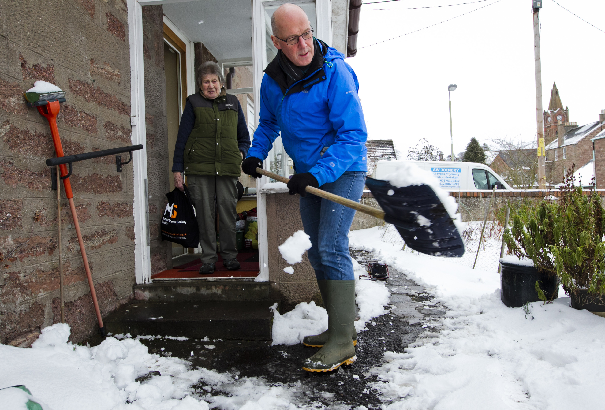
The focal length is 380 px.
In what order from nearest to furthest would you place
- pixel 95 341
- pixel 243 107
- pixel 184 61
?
pixel 95 341, pixel 184 61, pixel 243 107

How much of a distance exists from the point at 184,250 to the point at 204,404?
3366mm

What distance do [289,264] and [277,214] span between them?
41 cm

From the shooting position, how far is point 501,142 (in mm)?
20531

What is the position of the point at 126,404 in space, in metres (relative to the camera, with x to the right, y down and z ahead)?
(-0.78, 0.88, 1.67)

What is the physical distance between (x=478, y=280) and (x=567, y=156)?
149 feet

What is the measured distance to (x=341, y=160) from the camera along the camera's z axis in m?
1.90

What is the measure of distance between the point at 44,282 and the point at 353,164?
74.8 inches

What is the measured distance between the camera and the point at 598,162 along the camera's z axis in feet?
104

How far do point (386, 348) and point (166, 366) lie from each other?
1362 millimetres

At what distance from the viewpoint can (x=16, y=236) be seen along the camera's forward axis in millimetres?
2014

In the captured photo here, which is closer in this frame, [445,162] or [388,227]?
[388,227]

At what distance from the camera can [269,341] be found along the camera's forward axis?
2.57 meters

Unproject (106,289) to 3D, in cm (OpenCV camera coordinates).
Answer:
(-143, 61, 275)

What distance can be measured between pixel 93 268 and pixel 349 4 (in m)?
3.92

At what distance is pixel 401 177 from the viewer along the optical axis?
195 cm

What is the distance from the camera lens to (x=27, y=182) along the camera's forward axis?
82.1 inches

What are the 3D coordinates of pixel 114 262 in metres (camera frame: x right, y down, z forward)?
(-1.42, 0.43, 2.84)

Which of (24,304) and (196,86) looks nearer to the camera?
(24,304)

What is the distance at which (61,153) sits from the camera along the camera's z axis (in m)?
2.23

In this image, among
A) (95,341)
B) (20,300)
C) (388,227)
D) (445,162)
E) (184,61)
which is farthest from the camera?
(445,162)

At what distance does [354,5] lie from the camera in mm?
4852

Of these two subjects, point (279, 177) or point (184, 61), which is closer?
point (279, 177)
